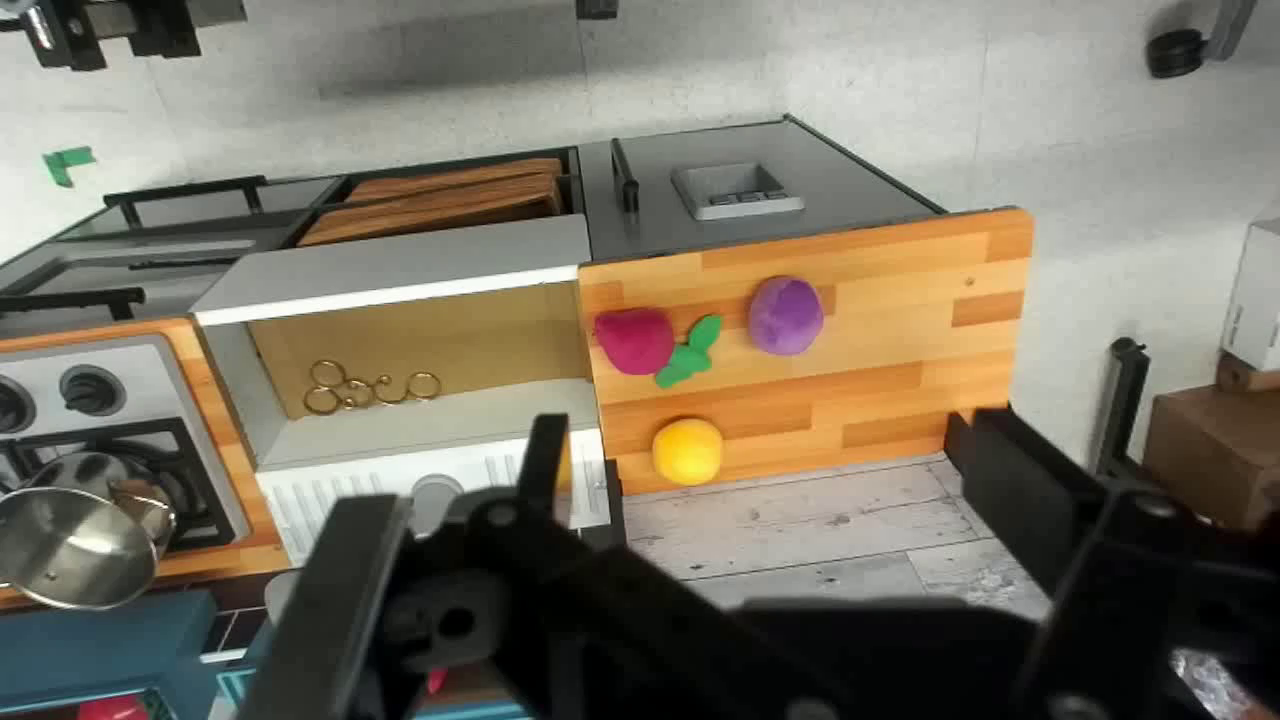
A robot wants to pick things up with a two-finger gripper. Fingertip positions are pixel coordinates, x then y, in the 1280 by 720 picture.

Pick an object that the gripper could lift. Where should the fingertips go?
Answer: [[587, 333], [678, 339]]

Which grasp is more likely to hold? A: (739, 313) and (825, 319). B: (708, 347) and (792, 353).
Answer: A

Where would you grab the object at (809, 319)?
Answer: [[737, 342], [824, 284]]

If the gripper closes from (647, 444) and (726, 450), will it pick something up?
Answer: Yes

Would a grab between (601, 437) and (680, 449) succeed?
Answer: No

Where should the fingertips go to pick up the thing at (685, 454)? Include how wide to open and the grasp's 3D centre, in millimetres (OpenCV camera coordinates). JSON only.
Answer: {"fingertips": [[642, 460], [730, 435]], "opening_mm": 88, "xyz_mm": [44, 83, 705]}

